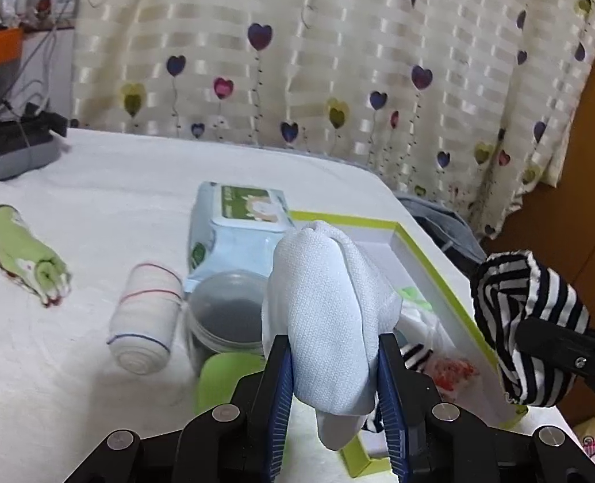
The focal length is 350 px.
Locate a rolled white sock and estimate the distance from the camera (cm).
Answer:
(144,317), 21.4 cm

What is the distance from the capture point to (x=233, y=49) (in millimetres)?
684

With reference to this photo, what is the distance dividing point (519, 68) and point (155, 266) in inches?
41.12

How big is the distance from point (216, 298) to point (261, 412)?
15.3 centimetres

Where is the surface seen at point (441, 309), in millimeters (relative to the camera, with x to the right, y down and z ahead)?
(147, 70, 338)

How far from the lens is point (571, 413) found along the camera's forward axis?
2.390 feet

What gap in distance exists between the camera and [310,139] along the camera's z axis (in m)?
0.820

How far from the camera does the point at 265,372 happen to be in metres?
0.096

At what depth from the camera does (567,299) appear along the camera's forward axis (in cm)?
13.3

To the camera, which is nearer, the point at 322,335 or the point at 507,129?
the point at 322,335

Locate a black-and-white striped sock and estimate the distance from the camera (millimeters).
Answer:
(523, 305), 152 millimeters

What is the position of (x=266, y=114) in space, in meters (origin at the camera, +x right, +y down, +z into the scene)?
(-0.075, -0.292, 0.780)

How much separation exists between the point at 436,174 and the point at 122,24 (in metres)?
0.877

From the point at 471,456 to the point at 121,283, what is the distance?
11.92 inches

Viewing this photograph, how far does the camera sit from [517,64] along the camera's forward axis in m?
0.784

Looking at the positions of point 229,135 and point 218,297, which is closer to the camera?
point 218,297

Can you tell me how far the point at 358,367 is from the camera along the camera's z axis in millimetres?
102

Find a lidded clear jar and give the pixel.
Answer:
[227, 305]

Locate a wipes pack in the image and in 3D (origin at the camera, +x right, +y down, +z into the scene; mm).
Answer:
(235, 225), at (-49, -13, 280)

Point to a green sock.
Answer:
[26, 259]

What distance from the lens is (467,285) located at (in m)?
0.412

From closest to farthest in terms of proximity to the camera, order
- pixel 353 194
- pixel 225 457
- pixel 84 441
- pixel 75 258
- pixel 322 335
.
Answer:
pixel 225 457, pixel 322 335, pixel 84 441, pixel 75 258, pixel 353 194
